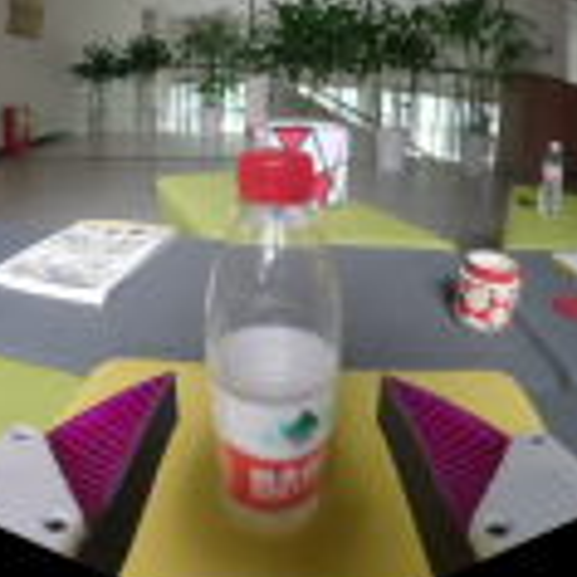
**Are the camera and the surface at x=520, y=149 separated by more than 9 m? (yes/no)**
No

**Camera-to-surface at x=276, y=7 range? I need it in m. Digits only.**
3.15

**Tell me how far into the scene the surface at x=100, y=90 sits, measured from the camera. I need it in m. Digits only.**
5.66

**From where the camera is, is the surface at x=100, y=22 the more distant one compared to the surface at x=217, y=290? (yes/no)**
Yes

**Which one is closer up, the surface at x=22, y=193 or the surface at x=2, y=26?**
surface at x=22, y=193

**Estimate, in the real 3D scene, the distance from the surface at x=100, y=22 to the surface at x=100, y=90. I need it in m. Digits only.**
1.71

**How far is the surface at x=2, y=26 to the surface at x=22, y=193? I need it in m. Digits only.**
2.71

